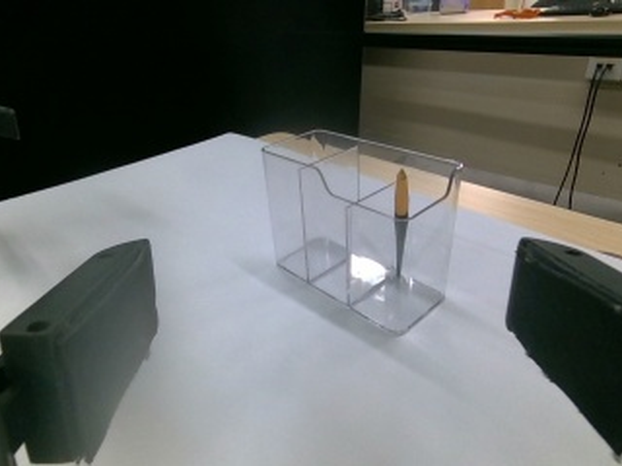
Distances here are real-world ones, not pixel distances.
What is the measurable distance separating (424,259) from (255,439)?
0.140 metres

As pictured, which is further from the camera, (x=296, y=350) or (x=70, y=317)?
(x=296, y=350)

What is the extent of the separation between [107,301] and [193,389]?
0.661 ft

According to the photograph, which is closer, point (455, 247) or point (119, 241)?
point (455, 247)

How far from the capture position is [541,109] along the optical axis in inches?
53.04

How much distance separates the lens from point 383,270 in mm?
255

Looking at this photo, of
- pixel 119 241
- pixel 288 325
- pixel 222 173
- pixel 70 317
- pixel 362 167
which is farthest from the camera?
pixel 222 173

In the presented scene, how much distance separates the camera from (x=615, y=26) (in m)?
1.084

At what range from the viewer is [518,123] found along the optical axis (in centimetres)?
141.4

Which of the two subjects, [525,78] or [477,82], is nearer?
[525,78]

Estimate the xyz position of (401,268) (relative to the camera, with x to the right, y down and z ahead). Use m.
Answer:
(0.052, 0.021, 0.247)

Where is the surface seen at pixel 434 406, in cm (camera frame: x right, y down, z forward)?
(6.6, 9.3, 22.7)

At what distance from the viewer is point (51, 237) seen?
41.6 cm

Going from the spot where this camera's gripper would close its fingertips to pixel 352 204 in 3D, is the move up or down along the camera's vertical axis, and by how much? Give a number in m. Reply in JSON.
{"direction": "up", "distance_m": 0.023}

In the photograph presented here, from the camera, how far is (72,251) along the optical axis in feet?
1.276

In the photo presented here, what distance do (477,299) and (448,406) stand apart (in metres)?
0.096

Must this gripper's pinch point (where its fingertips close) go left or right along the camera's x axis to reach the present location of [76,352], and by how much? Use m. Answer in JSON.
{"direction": "left", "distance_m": 0.037}

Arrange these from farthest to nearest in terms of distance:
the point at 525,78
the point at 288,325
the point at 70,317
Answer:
the point at 525,78
the point at 288,325
the point at 70,317

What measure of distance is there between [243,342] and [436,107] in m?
1.516

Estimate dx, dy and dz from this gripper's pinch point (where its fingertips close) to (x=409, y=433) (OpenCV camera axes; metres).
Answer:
(0.045, 0.095, 0.102)

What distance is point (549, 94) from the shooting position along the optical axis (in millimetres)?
1312

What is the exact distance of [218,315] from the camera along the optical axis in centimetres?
30.1

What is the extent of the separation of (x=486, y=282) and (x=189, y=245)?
0.831ft

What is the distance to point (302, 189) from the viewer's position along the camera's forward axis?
0.283m

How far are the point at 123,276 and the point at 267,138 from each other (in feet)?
2.201

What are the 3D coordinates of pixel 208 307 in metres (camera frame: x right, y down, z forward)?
(-0.075, 0.055, 0.309)

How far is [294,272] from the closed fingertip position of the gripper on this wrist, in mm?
225
